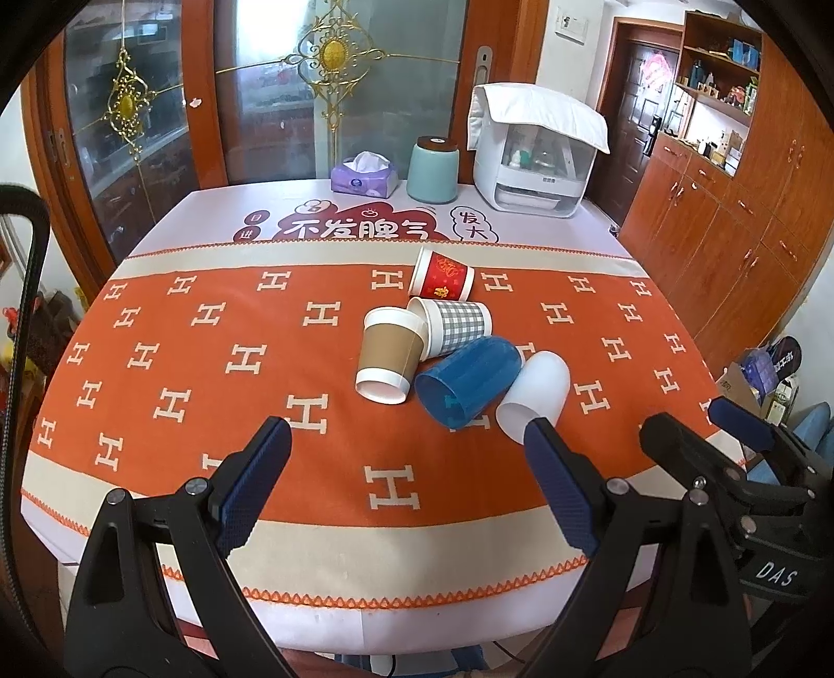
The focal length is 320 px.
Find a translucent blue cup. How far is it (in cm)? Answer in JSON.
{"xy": [456, 389], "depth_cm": 29.1}
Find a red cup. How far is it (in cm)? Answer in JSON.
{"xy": [438, 276], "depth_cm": 41.5}
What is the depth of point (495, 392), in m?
0.311
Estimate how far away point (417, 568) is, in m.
0.227
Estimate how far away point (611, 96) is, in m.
2.152
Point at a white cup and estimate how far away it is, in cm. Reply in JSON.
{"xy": [540, 389], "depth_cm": 30.3}
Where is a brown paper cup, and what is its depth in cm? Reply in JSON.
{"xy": [395, 337], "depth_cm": 32.8}
